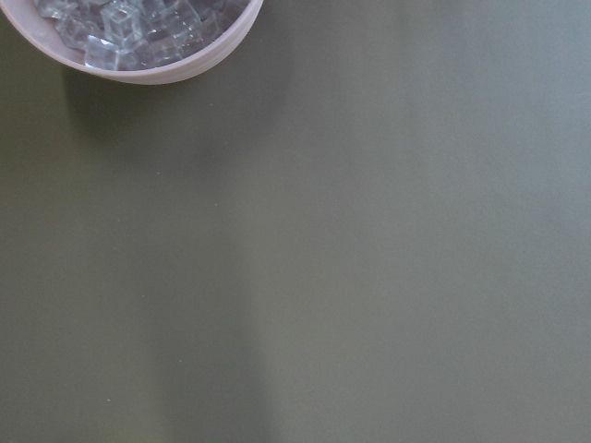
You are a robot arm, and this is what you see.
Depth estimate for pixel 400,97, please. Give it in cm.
37.0

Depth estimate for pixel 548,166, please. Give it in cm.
36.8

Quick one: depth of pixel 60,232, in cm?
36.9

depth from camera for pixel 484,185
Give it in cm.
36.8

